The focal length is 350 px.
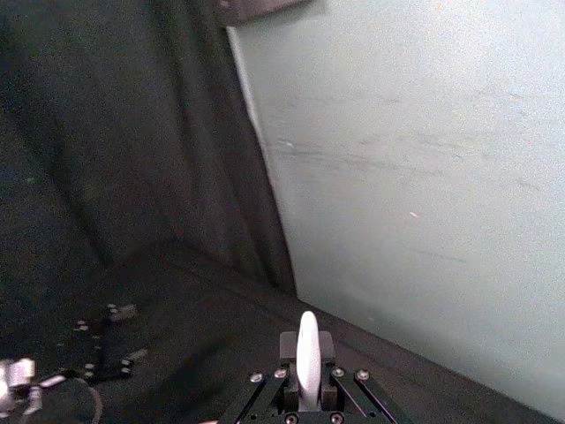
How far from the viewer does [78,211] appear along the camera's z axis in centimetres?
82.4

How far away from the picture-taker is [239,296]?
26.59 inches

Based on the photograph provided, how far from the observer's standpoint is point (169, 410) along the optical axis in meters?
0.483

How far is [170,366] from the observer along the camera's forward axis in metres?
0.555

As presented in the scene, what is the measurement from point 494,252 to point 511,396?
37.2cm

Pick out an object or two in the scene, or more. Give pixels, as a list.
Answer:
- handle [307,352]

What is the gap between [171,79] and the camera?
83.8 centimetres

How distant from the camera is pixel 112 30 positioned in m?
0.749

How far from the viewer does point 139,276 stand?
82.3 centimetres

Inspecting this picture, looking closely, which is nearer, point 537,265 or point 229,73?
point 537,265

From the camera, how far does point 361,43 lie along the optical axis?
25.36 inches

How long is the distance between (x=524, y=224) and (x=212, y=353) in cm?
57.0

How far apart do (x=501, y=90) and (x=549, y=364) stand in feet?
1.778

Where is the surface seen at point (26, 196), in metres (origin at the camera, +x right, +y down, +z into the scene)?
(-0.555, -0.035, 0.748)

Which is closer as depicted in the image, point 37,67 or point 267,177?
point 37,67

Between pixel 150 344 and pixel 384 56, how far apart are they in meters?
0.662

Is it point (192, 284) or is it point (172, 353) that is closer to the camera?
point (172, 353)

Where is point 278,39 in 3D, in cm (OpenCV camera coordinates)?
(-0.7, -38.5, 76.8)
